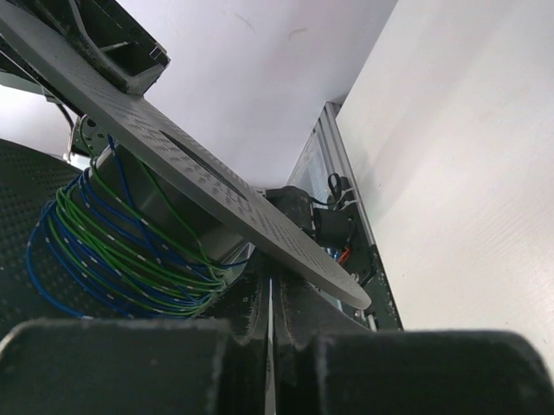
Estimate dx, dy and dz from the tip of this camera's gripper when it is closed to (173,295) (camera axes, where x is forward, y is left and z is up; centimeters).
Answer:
(0.8, 4.2, -2.0)

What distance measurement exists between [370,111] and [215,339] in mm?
633

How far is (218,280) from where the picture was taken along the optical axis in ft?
0.55

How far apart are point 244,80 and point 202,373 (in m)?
0.76

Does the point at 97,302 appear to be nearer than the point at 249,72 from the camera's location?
Yes

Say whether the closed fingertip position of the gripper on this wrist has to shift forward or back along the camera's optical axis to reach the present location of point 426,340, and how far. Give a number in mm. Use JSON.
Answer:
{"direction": "back", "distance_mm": 117}

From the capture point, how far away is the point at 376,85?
0.61 metres

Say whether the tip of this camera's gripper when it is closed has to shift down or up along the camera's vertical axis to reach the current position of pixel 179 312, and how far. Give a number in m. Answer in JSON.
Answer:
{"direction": "down", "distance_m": 0.029}

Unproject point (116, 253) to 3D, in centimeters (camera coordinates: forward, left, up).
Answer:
(14.8, 6.4, -1.8)

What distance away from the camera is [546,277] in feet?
0.99

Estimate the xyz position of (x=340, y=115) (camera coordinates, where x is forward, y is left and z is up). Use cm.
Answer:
(72.7, -12.4, 17.9)

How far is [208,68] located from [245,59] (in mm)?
73

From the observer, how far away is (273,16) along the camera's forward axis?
64.9cm

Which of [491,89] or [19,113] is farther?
[19,113]

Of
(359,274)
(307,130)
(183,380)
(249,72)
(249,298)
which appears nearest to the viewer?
(183,380)

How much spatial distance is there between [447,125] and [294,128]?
437mm

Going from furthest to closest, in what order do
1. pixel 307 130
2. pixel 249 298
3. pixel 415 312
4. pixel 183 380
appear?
pixel 307 130 → pixel 415 312 → pixel 249 298 → pixel 183 380

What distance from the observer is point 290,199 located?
1.800 ft

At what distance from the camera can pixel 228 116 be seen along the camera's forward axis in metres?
0.80

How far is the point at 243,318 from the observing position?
0.251 feet

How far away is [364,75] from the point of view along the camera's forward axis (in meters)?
0.66

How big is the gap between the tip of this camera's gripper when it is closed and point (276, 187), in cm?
82.8

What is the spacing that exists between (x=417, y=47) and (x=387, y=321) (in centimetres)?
37.8

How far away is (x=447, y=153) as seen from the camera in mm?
433

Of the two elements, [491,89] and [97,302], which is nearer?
[97,302]

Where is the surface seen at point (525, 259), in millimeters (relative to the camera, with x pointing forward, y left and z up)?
(322, -216, -45)

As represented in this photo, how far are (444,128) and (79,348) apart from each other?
1.567 feet
